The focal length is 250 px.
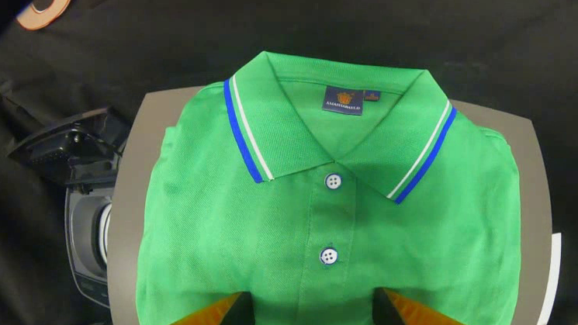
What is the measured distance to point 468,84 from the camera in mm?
581

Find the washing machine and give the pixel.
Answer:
(84,235)

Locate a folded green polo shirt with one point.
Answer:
(327, 235)

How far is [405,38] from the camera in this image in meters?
0.48

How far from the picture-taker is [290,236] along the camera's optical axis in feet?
0.50

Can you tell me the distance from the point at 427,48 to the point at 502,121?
1.268 ft

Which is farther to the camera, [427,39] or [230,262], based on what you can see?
[427,39]

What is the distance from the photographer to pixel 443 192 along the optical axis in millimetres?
159

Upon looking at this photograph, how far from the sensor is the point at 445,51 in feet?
1.59

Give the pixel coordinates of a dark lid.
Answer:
(68, 146)

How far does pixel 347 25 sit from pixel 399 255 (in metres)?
0.54

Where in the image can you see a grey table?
(126,220)

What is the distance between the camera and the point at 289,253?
147 millimetres

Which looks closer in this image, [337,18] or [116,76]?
[337,18]

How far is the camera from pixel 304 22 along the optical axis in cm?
47.8

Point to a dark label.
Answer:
[344, 99]

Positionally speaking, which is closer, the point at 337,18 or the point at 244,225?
the point at 244,225

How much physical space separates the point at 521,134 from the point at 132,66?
2.837ft

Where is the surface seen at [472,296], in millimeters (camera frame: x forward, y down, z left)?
(119, 103, -129)

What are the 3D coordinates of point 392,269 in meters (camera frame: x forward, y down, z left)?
(0.137, 0.076, -0.065)

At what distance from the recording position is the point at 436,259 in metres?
0.14

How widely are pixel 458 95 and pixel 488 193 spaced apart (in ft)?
2.17
